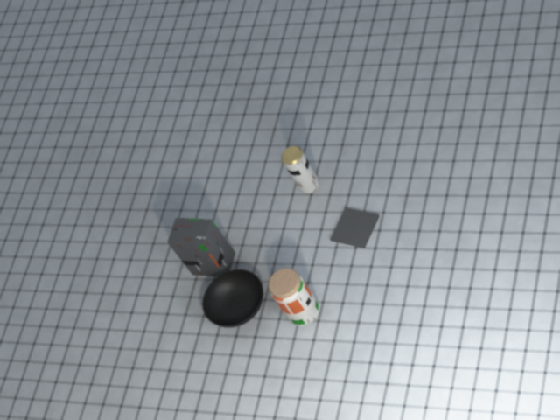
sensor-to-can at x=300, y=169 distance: 11.2ft
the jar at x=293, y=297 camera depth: 10.5ft
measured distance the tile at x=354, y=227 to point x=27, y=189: 3.1ft
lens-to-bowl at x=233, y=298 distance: 11.1ft
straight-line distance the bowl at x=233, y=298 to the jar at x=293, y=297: 0.8ft
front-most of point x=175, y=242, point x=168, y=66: Point x=175, y=242
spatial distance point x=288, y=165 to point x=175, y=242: 1.0ft
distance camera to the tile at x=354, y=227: 11.1ft
